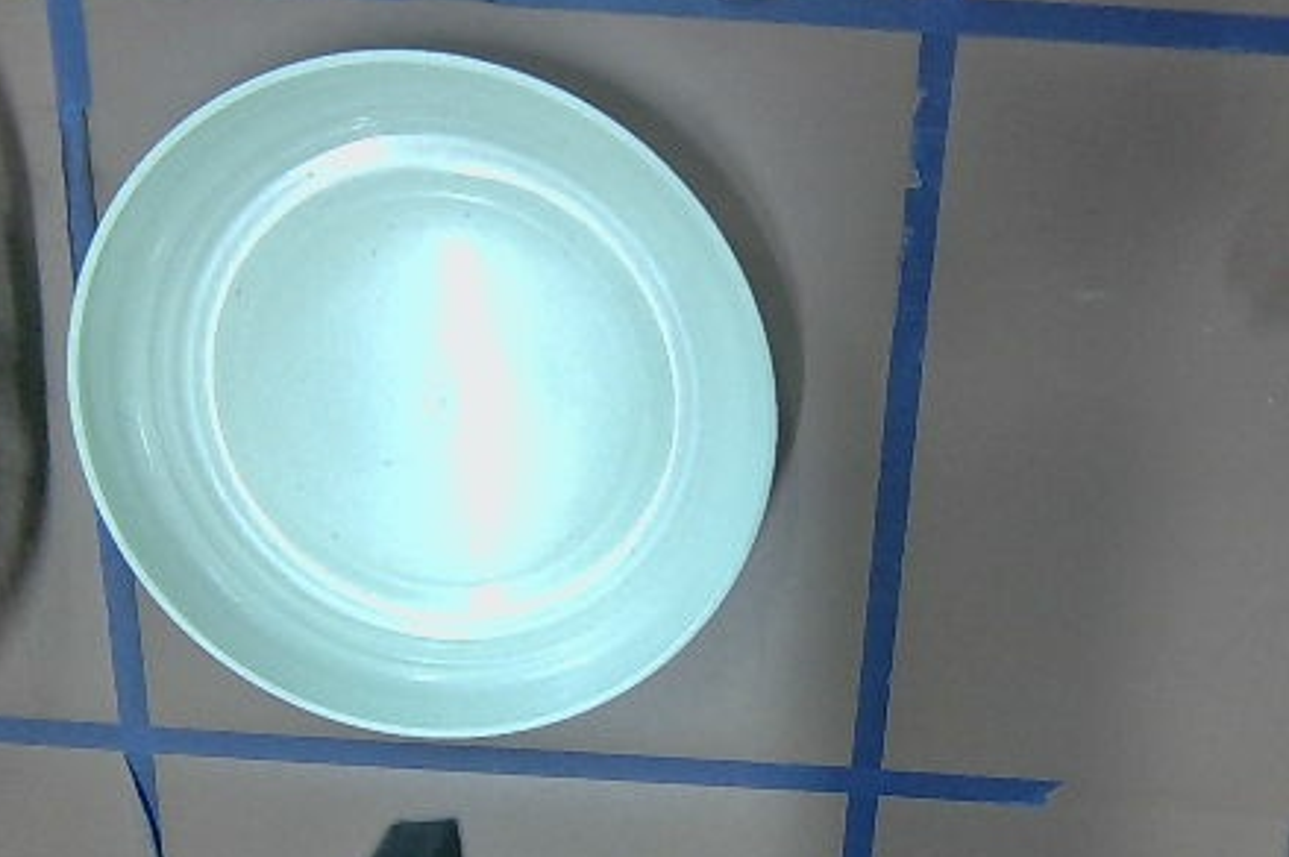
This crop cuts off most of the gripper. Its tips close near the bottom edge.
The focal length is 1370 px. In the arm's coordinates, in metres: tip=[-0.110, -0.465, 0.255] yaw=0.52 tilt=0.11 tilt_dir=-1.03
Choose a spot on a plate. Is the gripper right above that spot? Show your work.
Plate: at (421, 388)
Going straight down, the gripper lands at: (829, 373)
Offset right in the picture ≈ -0.120 m
Offset up in the picture ≈ -0.002 m
Picture right, in the arm's axes = (cos(yaw), sin(yaw)) = (cos(0.52), sin(0.52)) = (0.868, 0.497)
Picture up, in the arm's axes = (-sin(yaw), cos(yaw)) = (-0.497, 0.868)
Move = offset right × picture right + offset up × picture up = -0.120 × (0.868, 0.497) + (-0.002) × (-0.497, 0.868) = (-0.103, -0.061) m
Goal = tip + move = (-0.110, -0.465) + (-0.103, -0.061) = (-0.213, -0.526) m
Distance to move = √((-0.103)² + (-0.061)²) = 0.120 m
Lined up (within 0.02 m)? 0.120 ≥ 0.02, so no
